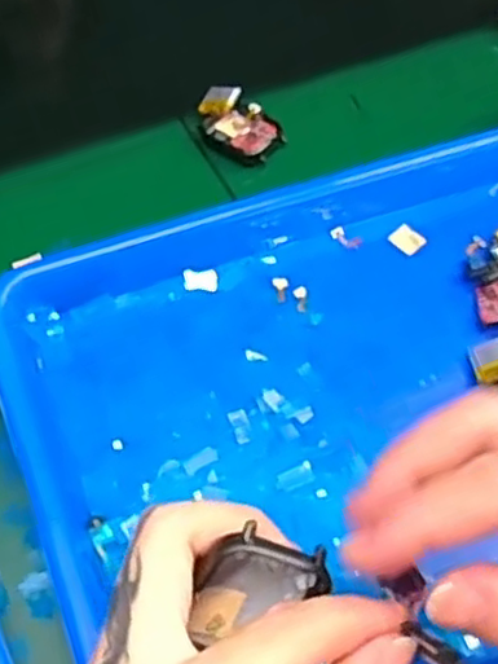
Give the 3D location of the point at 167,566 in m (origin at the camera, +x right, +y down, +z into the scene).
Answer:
(-0.022, 0.062, 0.231)

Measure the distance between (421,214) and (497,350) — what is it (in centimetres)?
9.6

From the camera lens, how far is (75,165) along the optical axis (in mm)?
1205

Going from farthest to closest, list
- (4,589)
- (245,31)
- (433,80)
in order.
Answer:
(245,31) → (433,80) → (4,589)

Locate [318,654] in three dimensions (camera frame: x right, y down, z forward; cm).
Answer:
(1.7, 8.0, 22.0)

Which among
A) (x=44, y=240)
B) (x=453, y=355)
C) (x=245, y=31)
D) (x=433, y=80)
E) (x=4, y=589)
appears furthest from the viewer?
(x=44, y=240)

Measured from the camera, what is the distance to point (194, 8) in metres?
1.086

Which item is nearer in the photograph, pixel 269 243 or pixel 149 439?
pixel 149 439

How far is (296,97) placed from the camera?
67.0cm

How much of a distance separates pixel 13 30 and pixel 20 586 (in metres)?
0.931

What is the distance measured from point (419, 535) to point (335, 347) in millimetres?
192

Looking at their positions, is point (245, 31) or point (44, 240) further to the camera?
point (44, 240)

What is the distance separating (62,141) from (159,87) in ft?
0.544

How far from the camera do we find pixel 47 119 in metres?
1.166

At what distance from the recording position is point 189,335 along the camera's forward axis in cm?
40.2

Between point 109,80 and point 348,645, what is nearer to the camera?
point 348,645

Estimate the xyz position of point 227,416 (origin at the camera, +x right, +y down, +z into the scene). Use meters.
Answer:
(-0.010, 0.037, 0.381)

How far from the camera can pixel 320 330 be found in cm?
41.7

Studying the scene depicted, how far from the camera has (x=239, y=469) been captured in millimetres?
371

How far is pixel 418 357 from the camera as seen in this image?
1.359 ft

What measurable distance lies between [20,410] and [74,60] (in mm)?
886

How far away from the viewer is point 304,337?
414mm

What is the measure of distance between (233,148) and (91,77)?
0.739m
